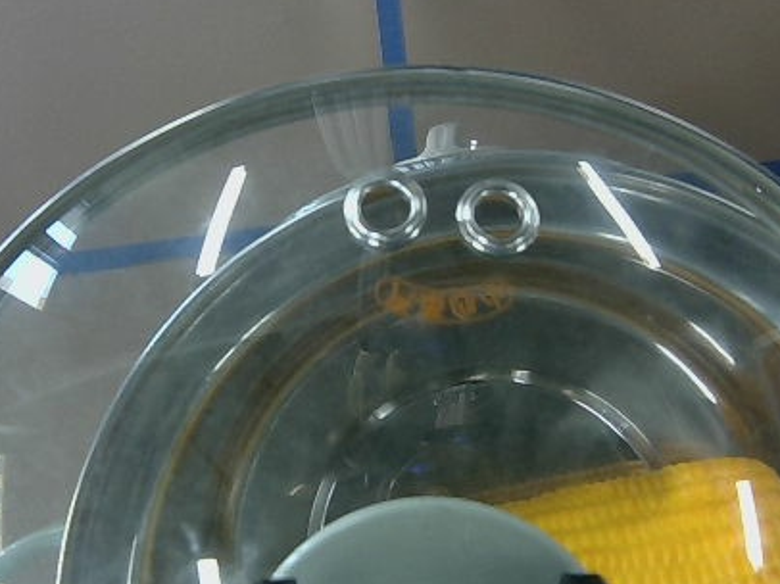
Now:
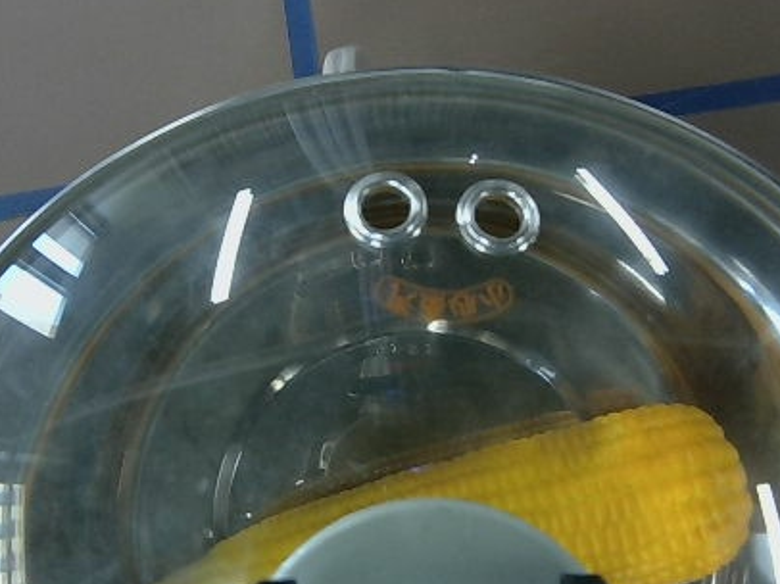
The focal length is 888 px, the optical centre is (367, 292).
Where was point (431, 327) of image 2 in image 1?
[514, 377]
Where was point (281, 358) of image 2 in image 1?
[373, 399]
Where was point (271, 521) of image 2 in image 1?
hidden
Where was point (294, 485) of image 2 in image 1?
hidden
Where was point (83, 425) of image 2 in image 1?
[197, 451]
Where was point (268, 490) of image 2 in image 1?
hidden
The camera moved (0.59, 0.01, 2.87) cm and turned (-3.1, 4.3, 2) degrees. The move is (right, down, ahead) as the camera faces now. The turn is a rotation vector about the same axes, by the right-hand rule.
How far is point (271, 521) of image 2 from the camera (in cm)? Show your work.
Same point in image 1: hidden, so can't triangulate
Estimated depth ≈ 26.4 cm
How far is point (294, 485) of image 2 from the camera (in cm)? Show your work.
Same point in image 1: hidden, so can't triangulate
Estimated depth ≈ 29.2 cm
